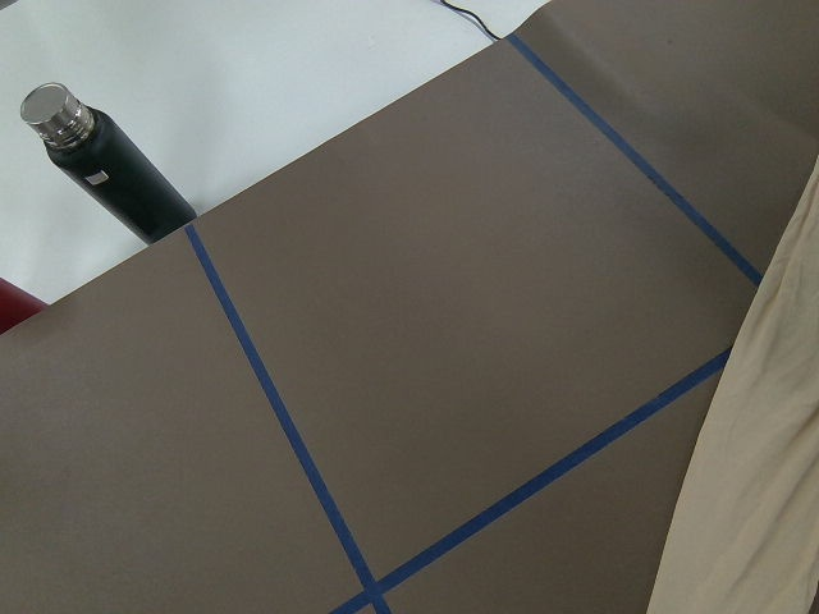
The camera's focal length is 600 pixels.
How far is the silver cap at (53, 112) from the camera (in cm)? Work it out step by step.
Physical size ≈ 6.4 cm
Opposite edges: (32, 91), (82, 141)
Size in pixels = √((82 − 32)² + (141 − 91)²) = 71 px
Depth = focal length × physical size ÷ size in pixels = 600 × 6.4 ÷ 71 = 54.1 cm
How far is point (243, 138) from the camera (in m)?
0.791
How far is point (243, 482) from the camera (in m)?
0.503
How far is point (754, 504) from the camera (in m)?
0.432
